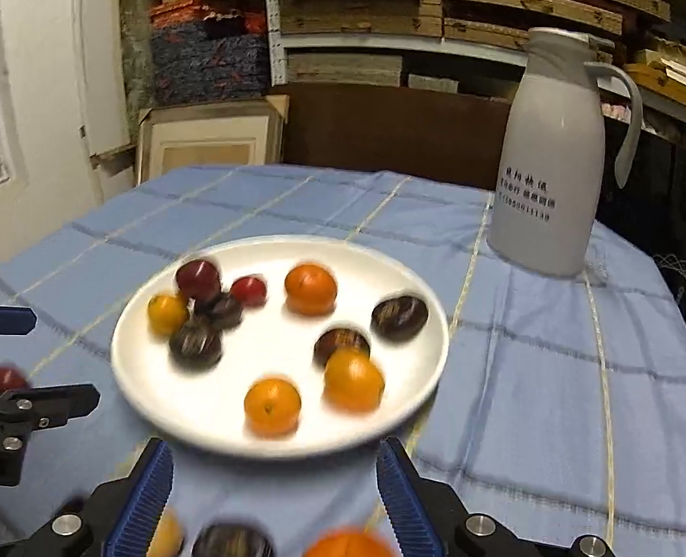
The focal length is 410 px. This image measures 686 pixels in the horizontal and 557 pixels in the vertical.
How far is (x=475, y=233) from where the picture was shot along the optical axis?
0.551m

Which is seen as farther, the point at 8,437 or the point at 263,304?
the point at 263,304

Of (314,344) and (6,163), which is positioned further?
(6,163)

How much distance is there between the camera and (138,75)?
1418 mm

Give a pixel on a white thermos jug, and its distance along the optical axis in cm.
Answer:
[556, 155], 40.5 cm

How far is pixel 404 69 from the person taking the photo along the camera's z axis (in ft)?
3.978

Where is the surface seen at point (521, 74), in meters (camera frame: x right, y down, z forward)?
(0.581, -0.657, 1.093)

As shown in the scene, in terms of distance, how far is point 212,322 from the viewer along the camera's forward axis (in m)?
0.314

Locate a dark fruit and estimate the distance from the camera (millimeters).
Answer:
(234,554), 156 millimeters

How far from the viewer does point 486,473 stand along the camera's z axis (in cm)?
22.6

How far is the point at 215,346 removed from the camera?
0.939ft

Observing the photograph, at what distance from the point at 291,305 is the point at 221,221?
269mm

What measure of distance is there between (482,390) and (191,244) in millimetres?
381

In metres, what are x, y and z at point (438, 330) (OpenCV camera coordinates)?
(0.073, 0.037, 0.304)

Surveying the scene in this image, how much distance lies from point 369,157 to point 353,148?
6.0 centimetres

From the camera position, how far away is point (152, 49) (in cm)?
142.3

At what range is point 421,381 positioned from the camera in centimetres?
26.3

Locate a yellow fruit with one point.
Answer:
[165,536]

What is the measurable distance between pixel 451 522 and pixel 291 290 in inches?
10.70

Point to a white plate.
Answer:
(155, 394)

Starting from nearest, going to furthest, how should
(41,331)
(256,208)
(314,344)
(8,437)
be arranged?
(8,437)
(314,344)
(41,331)
(256,208)
